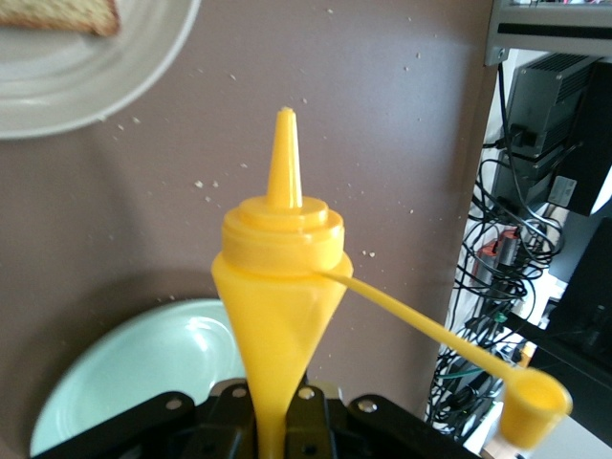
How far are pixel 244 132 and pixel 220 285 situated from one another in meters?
0.194

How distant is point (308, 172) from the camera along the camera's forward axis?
0.336 metres

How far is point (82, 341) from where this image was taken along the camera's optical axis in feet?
0.866

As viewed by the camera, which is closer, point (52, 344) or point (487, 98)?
point (52, 344)

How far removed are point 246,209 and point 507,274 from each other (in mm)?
745

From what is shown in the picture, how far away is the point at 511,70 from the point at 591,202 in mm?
261

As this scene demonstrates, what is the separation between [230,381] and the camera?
126mm

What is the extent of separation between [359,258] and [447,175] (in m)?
0.173

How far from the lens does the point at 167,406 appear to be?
0.352 ft

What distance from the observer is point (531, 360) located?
0.951m

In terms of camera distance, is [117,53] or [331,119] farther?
[331,119]

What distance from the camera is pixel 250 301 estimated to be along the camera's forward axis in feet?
0.346

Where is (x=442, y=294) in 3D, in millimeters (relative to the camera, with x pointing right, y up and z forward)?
(238, -112, 658)

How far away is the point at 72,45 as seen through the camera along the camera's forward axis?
7.42 inches

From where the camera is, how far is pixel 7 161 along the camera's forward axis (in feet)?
0.645

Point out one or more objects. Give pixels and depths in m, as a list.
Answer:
- beige plate [116,77]: 0.196 m
- yellow squeeze bottle [282,276]: 0.105 m
- mint-green plate [143,373]: 0.307 m

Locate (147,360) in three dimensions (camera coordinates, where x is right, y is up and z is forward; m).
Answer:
(-0.133, -0.107, 0.303)

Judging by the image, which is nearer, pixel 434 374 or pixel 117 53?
pixel 117 53
